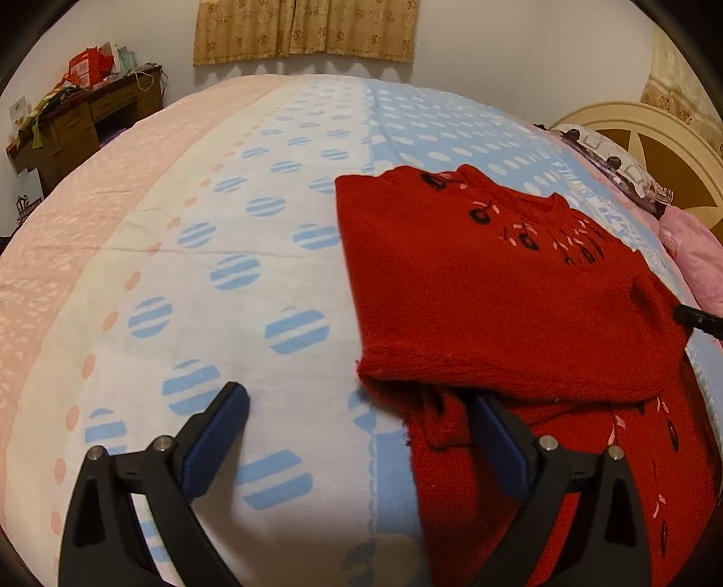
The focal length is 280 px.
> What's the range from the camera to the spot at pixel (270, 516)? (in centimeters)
about 7.8cm
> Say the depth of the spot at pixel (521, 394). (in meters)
about 0.099m
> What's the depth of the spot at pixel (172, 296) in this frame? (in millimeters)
about 134mm
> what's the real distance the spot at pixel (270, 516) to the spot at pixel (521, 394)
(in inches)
about 4.4in
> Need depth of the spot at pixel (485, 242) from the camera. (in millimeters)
about 175mm
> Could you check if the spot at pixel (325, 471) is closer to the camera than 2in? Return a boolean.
false
